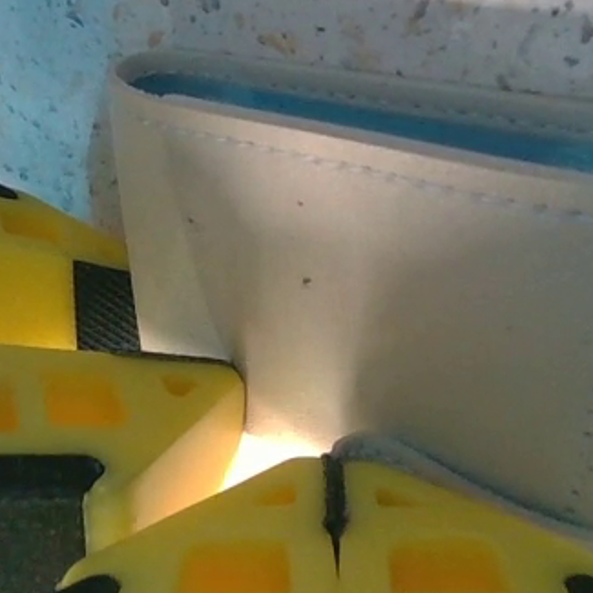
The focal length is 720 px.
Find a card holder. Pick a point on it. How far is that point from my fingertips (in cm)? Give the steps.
Where the fingertips would meet: at (339, 497), depth ~ 9.3 cm
Card holder: at (422, 261), depth ~ 7.7 cm
Ahead = object depth - fingertip depth = 7.7 - 9.3 = -1.6 cm
Right of the fingertips ~ 0.9 cm
Down from the fingertips ~ -3.1 cm
Straight-line distance = sqrt(ahead**2 + right**2 + down**2) = sqrt((-1.6)**2 + 0.9**2 + (-3.1)**2) = 3.6 cm
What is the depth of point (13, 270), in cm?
11.1
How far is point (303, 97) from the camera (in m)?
0.10
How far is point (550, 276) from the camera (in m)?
0.07
